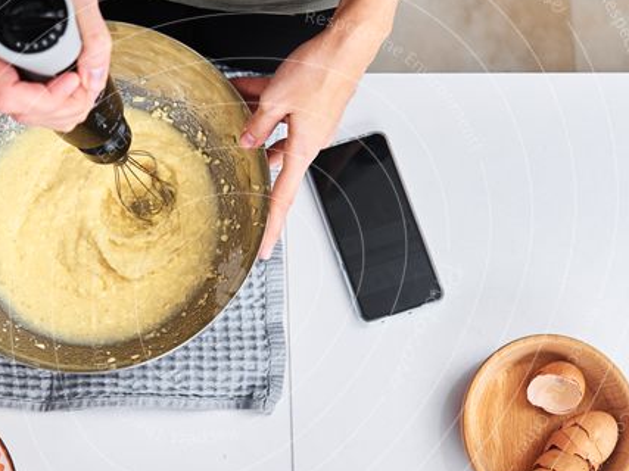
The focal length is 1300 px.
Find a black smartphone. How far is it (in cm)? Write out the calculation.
Position in the image: (373, 227)
Edge pixels: (343, 142), (404, 311)
Apparent size = sqrt((404 - 343)**2 + (311 - 142)**2) = 180 px
Actual size ~ 15.8 cm
Depth = focal length * actual size / apparent size = 1300 * 15.8 / 180 = 114.1 cm
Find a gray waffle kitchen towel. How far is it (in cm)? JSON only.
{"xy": [156, 383], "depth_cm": 110.1}
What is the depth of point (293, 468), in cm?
112.8
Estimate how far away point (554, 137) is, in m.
1.167
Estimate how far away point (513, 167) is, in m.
1.162
